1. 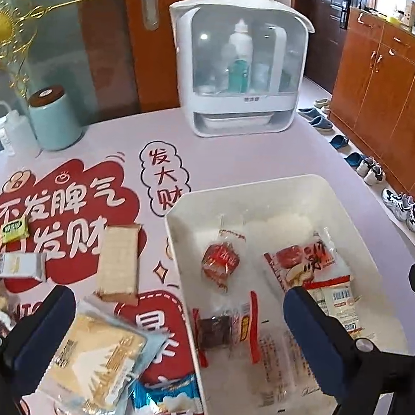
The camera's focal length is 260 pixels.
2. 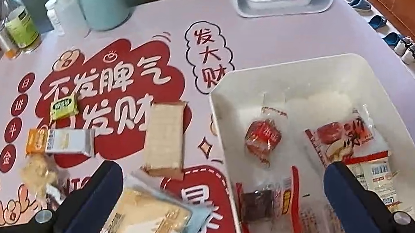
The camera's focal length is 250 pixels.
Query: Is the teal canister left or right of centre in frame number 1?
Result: Left
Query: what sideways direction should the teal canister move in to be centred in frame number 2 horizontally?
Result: Right
